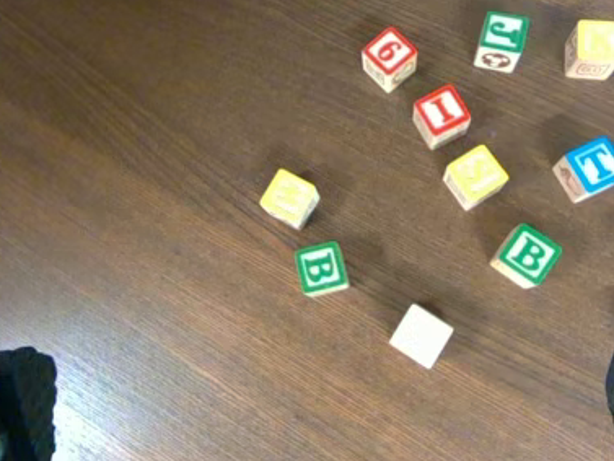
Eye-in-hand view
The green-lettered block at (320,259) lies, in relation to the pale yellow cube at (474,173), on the left side of it in the image.
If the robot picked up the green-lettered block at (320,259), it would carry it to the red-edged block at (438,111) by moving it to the right in the frame.
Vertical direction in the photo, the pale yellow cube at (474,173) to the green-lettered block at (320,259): down.
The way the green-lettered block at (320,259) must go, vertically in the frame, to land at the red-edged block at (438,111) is up.
